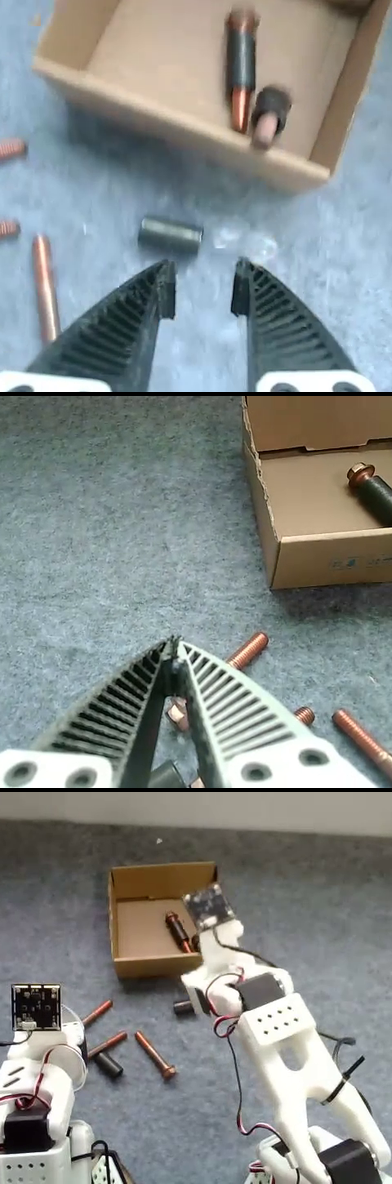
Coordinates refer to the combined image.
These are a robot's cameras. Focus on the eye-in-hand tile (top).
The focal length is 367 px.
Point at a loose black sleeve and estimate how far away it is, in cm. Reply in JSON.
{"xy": [172, 235], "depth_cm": 19.9}
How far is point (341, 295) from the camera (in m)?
0.212
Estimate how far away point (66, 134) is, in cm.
22.0
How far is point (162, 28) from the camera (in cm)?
23.3
